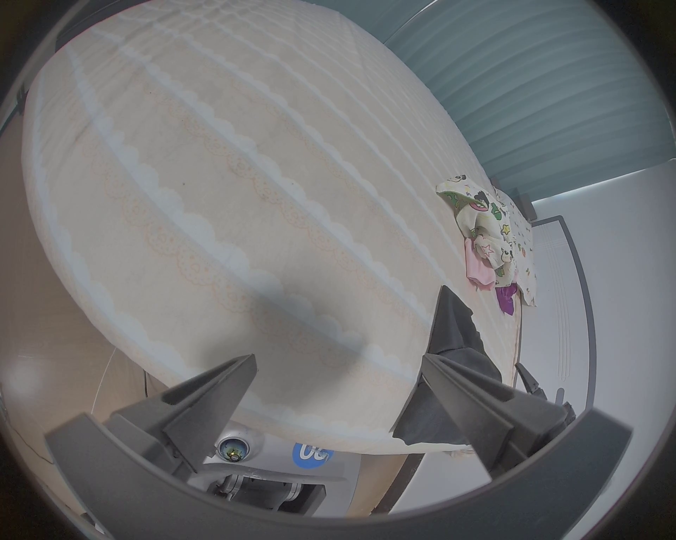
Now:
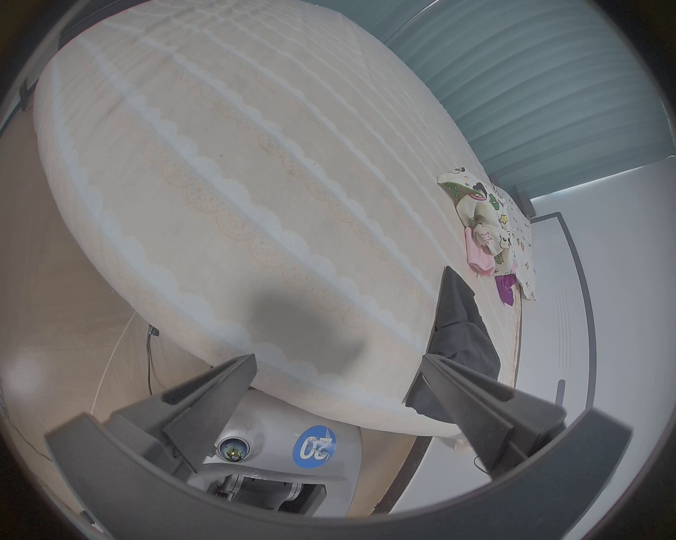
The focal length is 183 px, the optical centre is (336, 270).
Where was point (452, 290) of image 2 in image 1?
[448, 313]
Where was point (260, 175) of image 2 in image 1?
[227, 204]
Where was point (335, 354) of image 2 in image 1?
[314, 396]
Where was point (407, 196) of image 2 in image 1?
[401, 212]
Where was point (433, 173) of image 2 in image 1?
[432, 182]
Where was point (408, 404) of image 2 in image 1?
[395, 434]
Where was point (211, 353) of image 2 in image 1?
hidden
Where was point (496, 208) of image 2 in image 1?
[499, 218]
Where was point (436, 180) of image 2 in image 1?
[435, 190]
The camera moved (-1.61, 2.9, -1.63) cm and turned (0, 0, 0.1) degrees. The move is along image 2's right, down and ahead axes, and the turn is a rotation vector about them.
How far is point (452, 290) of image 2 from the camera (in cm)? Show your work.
Match in image 1: (448, 313)
Lens distortion: too large to triangulate
Estimated depth ≈ 23.8 cm
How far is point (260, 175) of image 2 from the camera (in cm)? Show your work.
Match in image 1: (227, 204)
Lens distortion: too large to triangulate
Estimated depth ≈ 12.8 cm
